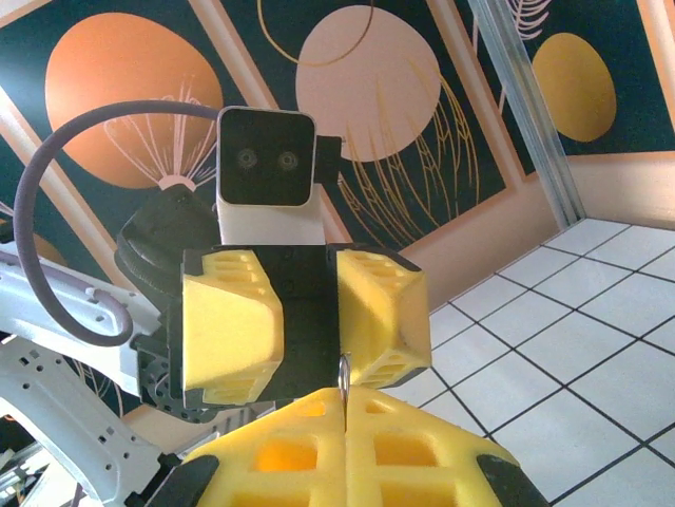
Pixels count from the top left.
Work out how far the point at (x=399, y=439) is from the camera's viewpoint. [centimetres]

7.1 cm.

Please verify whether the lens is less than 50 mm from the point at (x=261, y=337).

No

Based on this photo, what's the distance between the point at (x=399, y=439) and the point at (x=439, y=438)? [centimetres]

Straight line: 0.7 cm.

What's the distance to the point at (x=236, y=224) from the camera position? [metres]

Depth: 0.189 m.

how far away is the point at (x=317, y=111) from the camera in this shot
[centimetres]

Its depth is about 70.9 cm.

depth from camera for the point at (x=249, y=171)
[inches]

I'd say 7.2 in.

